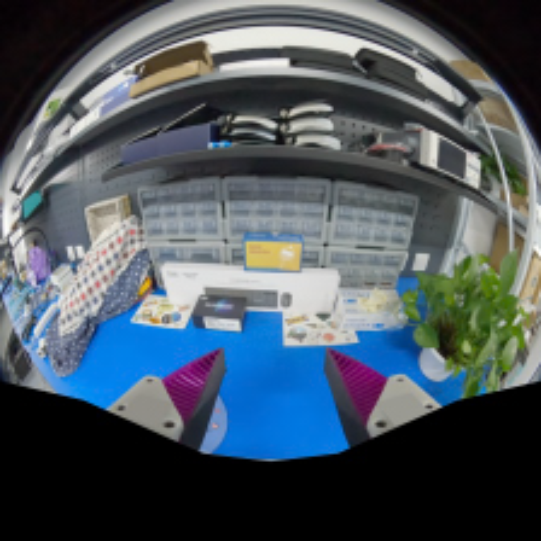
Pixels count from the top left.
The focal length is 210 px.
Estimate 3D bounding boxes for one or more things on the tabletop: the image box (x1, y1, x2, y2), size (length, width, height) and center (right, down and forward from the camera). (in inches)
1. small black box: [193, 295, 246, 331]; [5.5, 3.5, 2.2]; [-5.5, 5.0, 22.9] in

